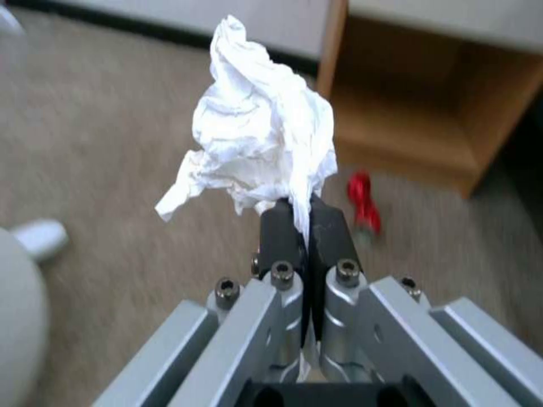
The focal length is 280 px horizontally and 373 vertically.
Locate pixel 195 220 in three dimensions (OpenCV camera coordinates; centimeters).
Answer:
(-15.9, 2.5, 56.9)

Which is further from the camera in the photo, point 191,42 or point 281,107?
point 191,42

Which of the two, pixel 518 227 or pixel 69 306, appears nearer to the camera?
pixel 69 306

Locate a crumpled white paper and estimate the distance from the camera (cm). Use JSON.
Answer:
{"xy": [261, 124], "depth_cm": 12.3}

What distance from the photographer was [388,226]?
0.62 m

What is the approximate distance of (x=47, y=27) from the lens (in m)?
0.91

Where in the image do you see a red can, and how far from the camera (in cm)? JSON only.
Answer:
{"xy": [362, 200], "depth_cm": 58.5}

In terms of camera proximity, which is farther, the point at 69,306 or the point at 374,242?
the point at 374,242

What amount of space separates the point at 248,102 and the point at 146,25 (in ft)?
3.06

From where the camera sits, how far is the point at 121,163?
0.63m

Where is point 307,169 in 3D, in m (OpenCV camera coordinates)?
(0.015, -0.011, 0.117)

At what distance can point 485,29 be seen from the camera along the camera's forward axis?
0.46 meters

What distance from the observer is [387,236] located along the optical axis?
1.972 feet

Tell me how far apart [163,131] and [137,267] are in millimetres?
306

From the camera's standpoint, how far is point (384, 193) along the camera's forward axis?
2.189 ft

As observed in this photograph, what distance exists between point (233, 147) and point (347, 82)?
73.4 cm

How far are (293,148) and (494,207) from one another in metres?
0.76

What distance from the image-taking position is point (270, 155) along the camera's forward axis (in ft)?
0.41

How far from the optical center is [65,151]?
2.062ft
